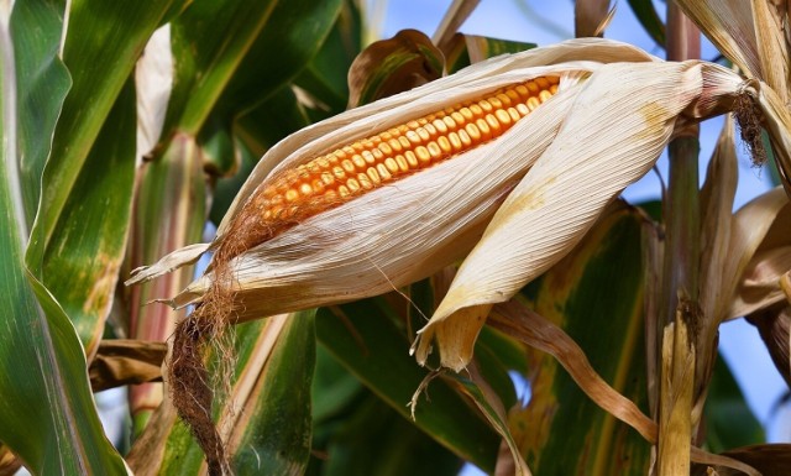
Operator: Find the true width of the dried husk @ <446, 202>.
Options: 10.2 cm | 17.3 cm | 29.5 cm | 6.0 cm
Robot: 10.2 cm
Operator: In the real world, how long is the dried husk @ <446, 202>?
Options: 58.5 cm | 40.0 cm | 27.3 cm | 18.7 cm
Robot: 27.3 cm
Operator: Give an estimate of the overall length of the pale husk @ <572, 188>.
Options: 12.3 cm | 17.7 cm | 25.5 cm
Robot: 17.7 cm
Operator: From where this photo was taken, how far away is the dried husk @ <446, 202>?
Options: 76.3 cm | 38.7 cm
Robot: 76.3 cm
